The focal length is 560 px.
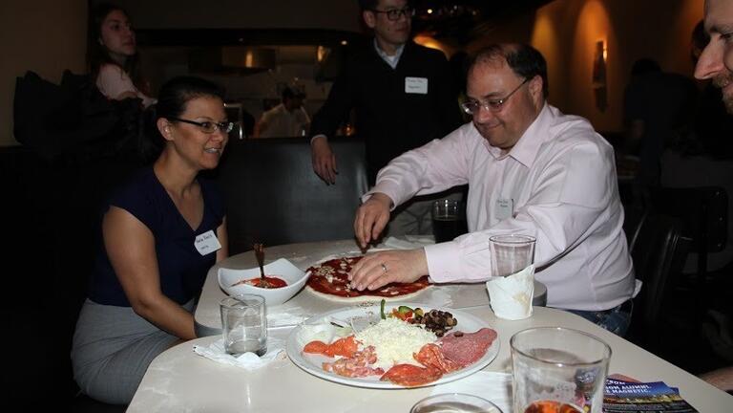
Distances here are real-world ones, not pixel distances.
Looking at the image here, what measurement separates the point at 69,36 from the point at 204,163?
7.32ft

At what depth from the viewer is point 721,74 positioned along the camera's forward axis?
1297mm

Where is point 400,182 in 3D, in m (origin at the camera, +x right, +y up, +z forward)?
(0.15, 0.10, 2.41)

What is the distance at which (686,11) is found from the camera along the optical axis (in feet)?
19.9

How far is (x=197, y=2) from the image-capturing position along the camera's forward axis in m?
6.86

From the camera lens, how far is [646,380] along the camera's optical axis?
3.29ft

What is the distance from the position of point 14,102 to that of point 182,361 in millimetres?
1961

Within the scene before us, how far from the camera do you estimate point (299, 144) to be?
127 inches

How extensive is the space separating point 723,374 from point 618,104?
7.23 metres

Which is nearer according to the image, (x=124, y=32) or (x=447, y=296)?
(x=447, y=296)

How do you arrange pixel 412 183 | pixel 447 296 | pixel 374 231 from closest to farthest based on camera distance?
pixel 447 296, pixel 374 231, pixel 412 183

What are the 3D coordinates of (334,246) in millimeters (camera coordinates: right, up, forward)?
(-132, -163, 2312)

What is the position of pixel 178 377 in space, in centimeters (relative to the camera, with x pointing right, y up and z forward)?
(-36, -32, 107)

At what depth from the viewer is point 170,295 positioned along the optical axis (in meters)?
2.10

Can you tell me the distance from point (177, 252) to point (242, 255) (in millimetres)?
253

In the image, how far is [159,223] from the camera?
2.03m

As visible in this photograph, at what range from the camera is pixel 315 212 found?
3.23 m

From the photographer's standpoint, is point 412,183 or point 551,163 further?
point 412,183

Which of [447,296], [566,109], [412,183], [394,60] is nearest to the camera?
[447,296]

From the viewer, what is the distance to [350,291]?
63.3 inches

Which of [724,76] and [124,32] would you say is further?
[124,32]

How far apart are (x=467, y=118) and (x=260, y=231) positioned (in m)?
1.63

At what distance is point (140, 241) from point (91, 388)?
49 centimetres
